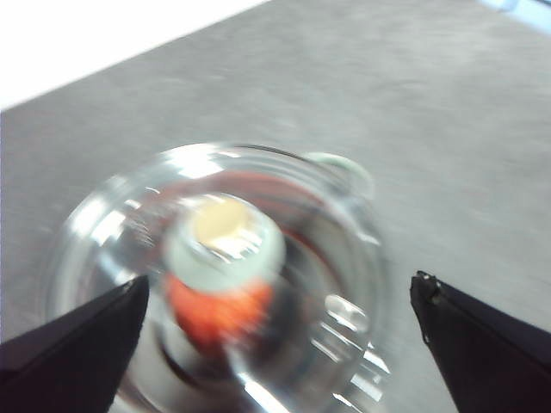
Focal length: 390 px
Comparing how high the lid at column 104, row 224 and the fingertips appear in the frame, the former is higher.
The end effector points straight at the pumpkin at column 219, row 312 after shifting 4.6 cm left and 10.4 cm down.
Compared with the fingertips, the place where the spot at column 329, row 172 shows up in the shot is higher.
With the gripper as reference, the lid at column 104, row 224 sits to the left.
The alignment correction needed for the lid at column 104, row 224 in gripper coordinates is 13.6 cm left and 4.7 cm down.
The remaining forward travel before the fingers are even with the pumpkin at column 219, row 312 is 13.1 cm.
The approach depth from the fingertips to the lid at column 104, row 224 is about 16.4 cm.
